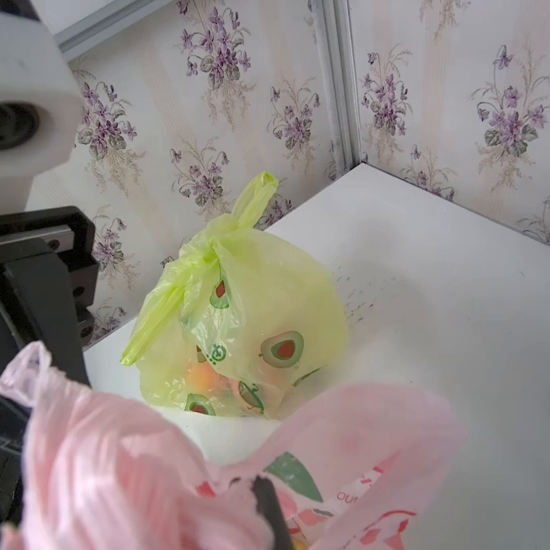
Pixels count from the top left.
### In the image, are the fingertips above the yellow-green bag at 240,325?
No.

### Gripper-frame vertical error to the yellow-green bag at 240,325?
90mm down.

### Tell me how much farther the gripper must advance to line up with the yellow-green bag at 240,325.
245mm.

